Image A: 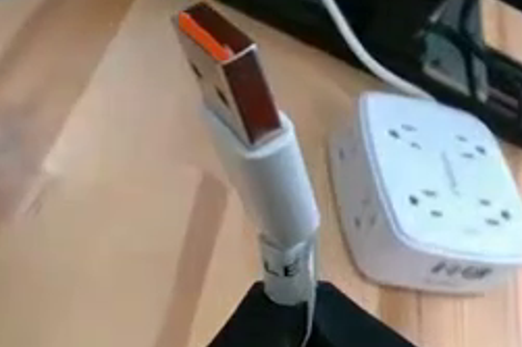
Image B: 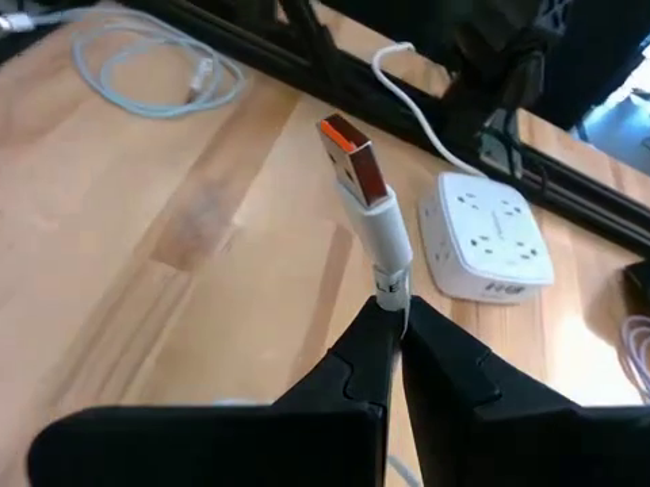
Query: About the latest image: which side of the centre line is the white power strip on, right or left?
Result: right
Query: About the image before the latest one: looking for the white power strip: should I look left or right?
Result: right
